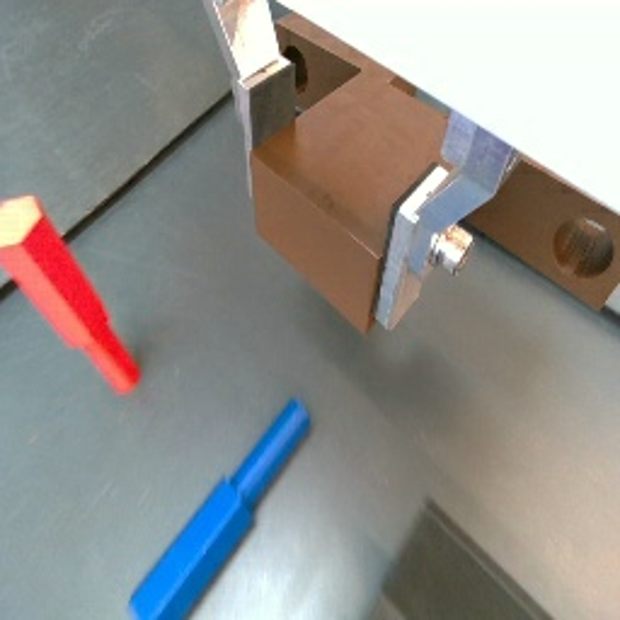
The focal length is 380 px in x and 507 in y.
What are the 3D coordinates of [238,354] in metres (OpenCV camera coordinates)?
(-0.039, 0.019, 0.231)

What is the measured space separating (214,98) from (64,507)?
26.1 cm

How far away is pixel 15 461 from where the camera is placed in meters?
0.21

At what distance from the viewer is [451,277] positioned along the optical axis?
0.24 metres

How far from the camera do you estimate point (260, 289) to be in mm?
251

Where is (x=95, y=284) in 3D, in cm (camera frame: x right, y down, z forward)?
(-14.4, -1.5, 26.2)

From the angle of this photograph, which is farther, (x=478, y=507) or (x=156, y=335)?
(x=156, y=335)

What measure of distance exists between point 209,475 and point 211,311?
0.08m

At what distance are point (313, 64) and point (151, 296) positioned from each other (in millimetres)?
151

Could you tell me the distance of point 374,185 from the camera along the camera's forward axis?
5.61 inches

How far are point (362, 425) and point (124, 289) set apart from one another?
0.566ft

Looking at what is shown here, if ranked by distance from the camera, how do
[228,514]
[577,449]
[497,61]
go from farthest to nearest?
[577,449] > [228,514] > [497,61]

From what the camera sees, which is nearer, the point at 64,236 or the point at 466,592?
the point at 466,592

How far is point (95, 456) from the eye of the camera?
20.9cm

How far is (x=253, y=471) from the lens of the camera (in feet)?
0.60

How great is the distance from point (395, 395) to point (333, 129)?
0.11 meters

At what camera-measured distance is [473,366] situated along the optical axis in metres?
0.22

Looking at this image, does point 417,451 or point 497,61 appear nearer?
point 497,61

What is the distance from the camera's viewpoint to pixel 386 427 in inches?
8.10

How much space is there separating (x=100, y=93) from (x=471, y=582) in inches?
12.92

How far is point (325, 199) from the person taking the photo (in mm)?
138

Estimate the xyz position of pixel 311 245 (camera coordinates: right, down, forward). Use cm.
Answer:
(0.3, -1.9, 14.7)

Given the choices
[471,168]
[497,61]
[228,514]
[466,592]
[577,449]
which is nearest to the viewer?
[497,61]
